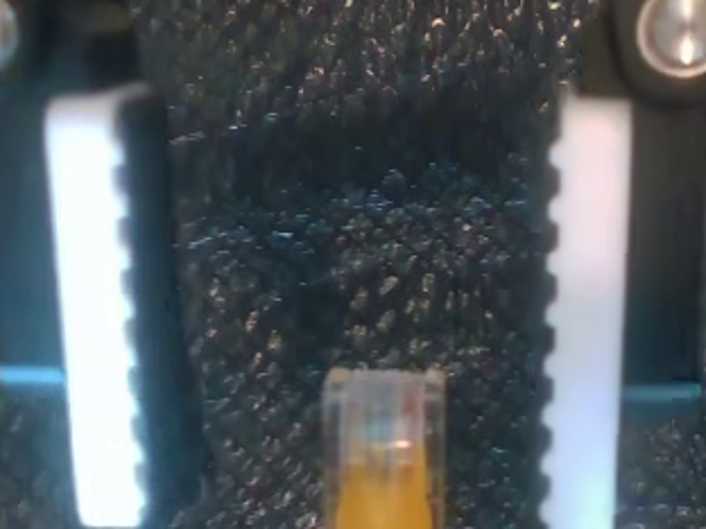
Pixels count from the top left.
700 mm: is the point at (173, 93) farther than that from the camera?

No

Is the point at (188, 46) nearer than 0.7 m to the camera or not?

Yes

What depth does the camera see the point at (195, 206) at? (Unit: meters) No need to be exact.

Somewhere near 0.44 m.

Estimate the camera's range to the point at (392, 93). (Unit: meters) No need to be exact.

Depth: 0.44 m.

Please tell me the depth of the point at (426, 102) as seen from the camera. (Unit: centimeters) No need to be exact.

It's 44 cm away.

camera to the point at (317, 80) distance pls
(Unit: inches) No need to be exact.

18 in, roughly.

